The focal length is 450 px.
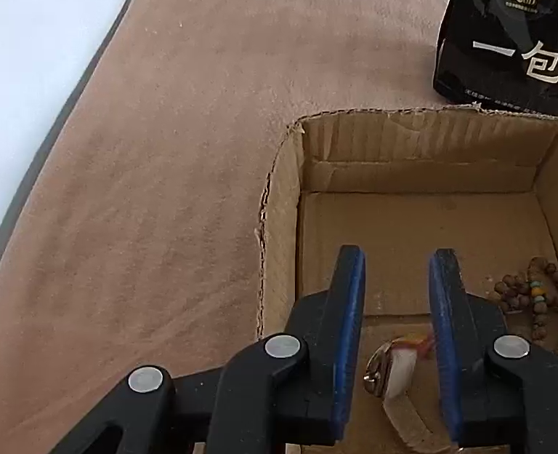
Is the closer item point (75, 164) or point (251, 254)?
point (251, 254)

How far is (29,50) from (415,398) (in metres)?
0.332

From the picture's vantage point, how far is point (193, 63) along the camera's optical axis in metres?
0.343

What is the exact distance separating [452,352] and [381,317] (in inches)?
5.90

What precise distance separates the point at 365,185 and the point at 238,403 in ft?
0.677

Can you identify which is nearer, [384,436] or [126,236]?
[384,436]

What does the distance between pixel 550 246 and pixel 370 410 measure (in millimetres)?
145

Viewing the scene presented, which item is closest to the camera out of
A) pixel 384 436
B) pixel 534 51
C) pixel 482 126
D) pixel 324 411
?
pixel 324 411

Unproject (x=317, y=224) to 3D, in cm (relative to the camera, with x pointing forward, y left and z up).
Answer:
(25.8, -2.2, 0.2)

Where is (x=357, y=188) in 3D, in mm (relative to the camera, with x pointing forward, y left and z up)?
(264, -47, 23)

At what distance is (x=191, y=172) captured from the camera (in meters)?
0.289

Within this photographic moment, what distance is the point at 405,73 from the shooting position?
32.6 cm

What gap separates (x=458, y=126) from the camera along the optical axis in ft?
0.739

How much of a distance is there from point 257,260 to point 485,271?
12.9 cm

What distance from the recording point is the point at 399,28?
1.160 ft

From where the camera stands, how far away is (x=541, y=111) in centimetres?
27.9

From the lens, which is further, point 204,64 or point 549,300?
point 204,64

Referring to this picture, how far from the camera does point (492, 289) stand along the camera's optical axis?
0.226 m

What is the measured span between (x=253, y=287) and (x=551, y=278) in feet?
0.554

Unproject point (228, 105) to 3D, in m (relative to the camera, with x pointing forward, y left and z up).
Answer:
(0.317, 0.038, 0.085)

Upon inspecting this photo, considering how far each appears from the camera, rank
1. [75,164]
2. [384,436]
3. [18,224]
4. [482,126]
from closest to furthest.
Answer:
[384,436], [482,126], [18,224], [75,164]

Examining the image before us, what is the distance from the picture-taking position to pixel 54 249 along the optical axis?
26.4 centimetres

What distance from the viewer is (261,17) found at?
0.368 m
